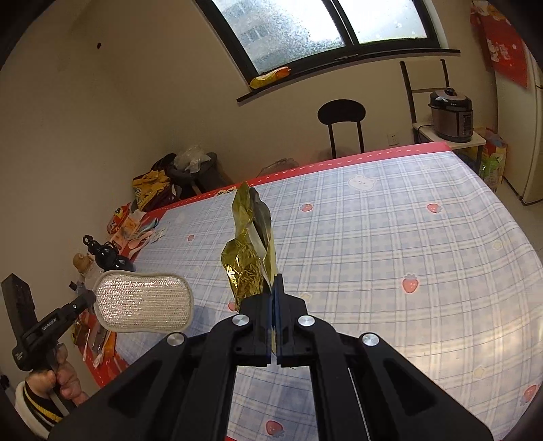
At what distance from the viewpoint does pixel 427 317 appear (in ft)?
0.643

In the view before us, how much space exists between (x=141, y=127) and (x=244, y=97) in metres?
0.846

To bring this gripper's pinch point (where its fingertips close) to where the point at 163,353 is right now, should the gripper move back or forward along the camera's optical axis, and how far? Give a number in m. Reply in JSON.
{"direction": "back", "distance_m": 0.073}

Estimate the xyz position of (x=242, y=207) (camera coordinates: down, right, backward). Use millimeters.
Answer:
(-12, -18, -132)

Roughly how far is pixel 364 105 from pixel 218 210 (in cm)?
109.0

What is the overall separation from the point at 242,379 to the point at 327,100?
1326mm

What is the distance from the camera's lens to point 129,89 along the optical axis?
1.046 metres

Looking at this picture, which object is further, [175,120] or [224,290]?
[175,120]

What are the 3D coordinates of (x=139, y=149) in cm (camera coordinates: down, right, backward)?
(-55.5, -95.5, -124.0)

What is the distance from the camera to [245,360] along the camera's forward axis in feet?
0.218

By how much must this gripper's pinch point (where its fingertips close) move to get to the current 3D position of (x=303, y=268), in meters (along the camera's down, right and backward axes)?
(0.037, 0.055, -0.222)

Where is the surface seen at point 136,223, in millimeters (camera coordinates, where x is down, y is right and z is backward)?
(-13, -686, -917)

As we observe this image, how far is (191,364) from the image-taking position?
0.202 ft

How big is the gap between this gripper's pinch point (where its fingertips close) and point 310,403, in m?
0.206

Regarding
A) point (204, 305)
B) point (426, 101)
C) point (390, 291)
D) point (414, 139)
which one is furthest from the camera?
point (414, 139)

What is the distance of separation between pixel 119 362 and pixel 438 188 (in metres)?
0.867

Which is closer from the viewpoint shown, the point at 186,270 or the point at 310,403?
the point at 310,403

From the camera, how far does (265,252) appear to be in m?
0.121

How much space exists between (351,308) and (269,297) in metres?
0.216

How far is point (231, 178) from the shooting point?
1526 millimetres

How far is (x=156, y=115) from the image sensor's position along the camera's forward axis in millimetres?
1209

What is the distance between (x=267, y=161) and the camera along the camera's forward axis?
1407mm

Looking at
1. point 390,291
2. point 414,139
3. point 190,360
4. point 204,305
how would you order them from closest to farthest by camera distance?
point 190,360
point 390,291
point 204,305
point 414,139

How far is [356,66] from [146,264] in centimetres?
142.1

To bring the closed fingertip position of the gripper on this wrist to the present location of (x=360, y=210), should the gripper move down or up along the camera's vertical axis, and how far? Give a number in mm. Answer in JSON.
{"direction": "up", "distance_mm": 66}

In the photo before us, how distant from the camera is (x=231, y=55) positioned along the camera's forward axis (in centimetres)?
96.5

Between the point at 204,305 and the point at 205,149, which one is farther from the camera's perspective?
the point at 205,149
